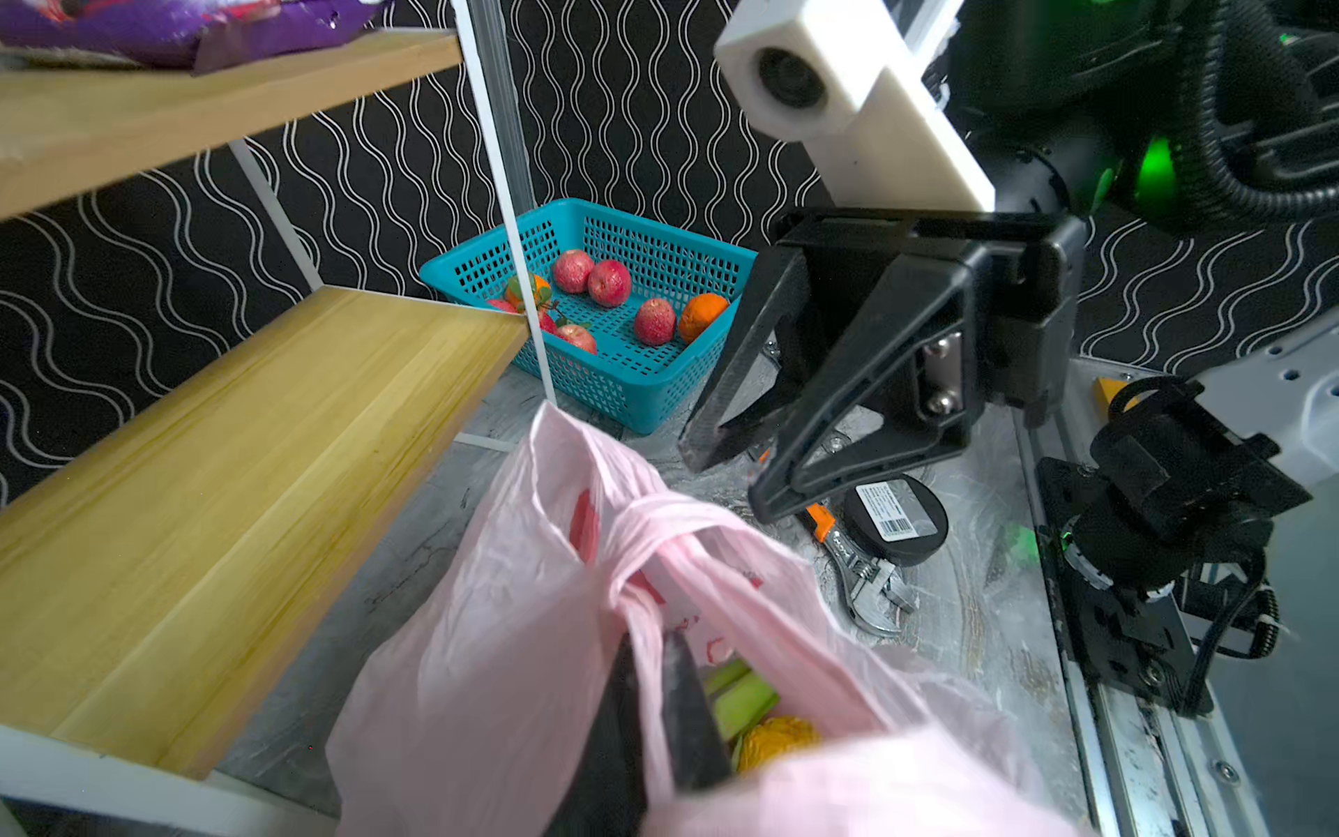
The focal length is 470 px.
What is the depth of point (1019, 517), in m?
0.421
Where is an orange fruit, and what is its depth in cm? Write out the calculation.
Pixel: (704, 306)
Edges: (679, 333), (718, 295)
Size in the image = sqrt((718 - 679)^2 + (333 - 295)^2) = 54 px
Actual size ≈ 6.3 cm
Depth = focal length * actual size / size in the image = 470 * 6.3 / 54 = 54.8 cm
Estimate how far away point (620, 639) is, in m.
0.094
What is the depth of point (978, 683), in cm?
32.8
